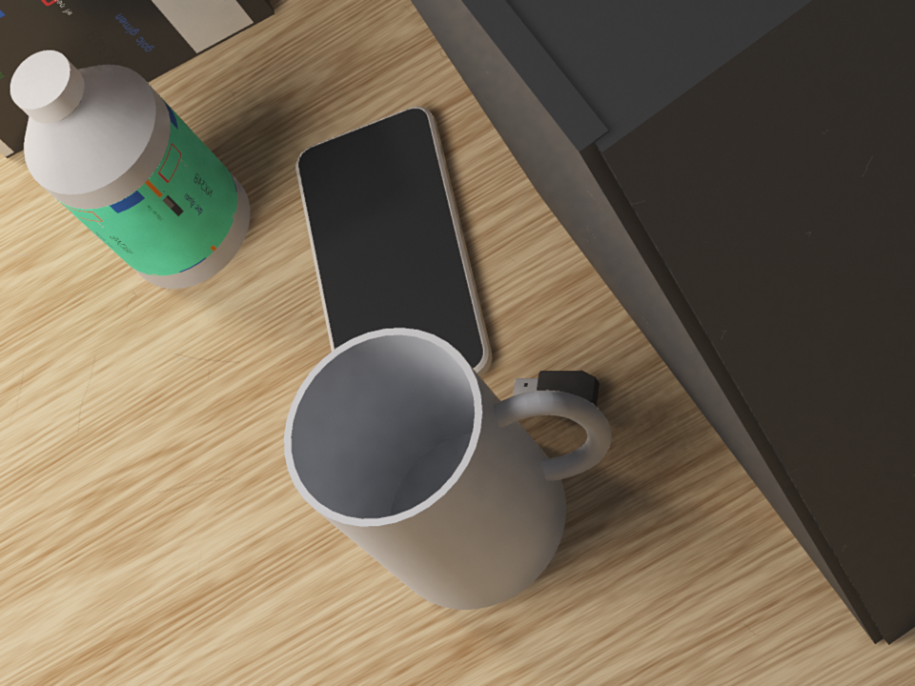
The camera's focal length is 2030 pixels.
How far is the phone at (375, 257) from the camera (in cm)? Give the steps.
Physical span ≈ 7.5 cm
Endpoints: (316, 272), (463, 237)
Apparent span = √((463 - 316)² + (272 - 237)²) = 151 px
Depth = focal length × physical span / apparent span = 2030 × 7.5 / 151 = 100.8 cm
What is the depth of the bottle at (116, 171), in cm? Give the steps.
Physical span ≈ 6.7 cm
Endpoints: (73, 214), (176, 112)
Apparent span = √((176 - 73)² + (214 - 112)²) = 145 px
Depth = focal length × physical span / apparent span = 2030 × 6.7 / 145 = 93.8 cm
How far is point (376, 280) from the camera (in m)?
0.96
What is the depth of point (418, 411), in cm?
89.1
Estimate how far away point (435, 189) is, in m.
0.97
